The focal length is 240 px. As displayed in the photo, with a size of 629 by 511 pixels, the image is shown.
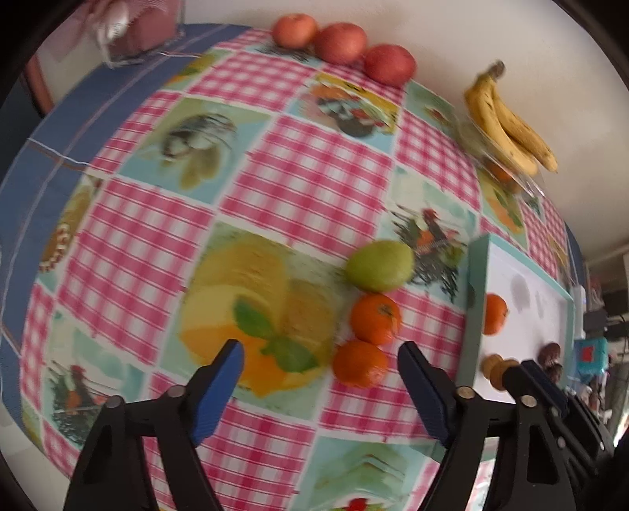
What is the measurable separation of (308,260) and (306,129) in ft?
0.43

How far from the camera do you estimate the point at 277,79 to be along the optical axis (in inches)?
8.21

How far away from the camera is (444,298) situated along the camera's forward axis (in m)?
0.20

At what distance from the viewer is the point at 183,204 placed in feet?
0.53

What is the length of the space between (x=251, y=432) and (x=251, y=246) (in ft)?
0.44

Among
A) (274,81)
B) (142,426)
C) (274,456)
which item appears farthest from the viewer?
(274,81)

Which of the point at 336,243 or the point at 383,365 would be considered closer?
the point at 383,365

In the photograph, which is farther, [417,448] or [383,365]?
[417,448]

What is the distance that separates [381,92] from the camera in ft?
0.84

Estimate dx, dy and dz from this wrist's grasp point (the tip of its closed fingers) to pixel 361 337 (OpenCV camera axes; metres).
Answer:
(0.028, 0.005, 0.021)

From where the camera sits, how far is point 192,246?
15.6 centimetres

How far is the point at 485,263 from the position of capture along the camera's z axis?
0.18 m

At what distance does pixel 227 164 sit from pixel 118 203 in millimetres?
103

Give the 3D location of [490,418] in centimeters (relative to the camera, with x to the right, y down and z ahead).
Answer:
(5.8, 4.7, 5.5)

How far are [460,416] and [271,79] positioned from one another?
1.077 ft

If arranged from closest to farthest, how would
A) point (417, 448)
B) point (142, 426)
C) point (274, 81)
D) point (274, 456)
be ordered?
point (142, 426), point (274, 456), point (417, 448), point (274, 81)

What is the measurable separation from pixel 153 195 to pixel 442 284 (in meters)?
0.26

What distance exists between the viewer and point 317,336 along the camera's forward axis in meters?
0.17

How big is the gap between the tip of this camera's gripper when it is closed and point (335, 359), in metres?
0.03

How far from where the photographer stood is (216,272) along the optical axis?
0.16 metres

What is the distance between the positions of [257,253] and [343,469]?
0.592ft

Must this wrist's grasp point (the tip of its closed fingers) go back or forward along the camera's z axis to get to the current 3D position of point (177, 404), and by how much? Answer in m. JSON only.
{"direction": "back", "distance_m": 0.075}

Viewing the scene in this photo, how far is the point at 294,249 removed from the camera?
6.86 inches

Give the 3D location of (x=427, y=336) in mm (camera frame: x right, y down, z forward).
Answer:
(93, 51, 186)

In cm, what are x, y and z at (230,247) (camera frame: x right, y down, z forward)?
(-6.2, -2.1, 16.3)

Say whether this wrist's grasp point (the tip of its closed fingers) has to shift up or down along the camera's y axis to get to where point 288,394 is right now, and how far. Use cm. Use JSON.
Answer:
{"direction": "down", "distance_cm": 4.6}
